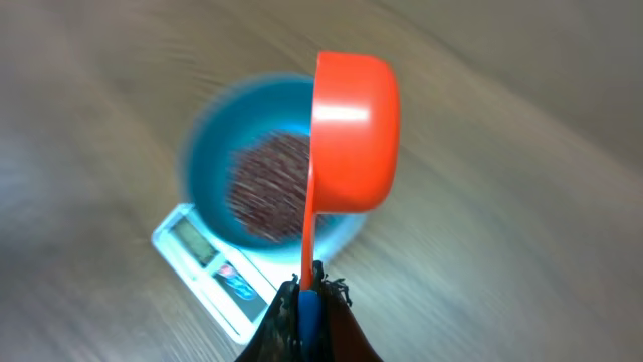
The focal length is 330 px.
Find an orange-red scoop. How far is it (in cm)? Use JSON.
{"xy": [356, 96], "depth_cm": 10.6}
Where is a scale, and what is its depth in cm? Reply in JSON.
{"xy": [233, 277], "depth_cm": 32.6}
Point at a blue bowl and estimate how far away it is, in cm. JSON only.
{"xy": [264, 107], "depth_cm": 33.3}
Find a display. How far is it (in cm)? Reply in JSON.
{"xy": [188, 235], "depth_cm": 34.8}
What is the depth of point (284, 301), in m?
0.076
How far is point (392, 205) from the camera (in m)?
0.359
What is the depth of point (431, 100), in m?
0.410
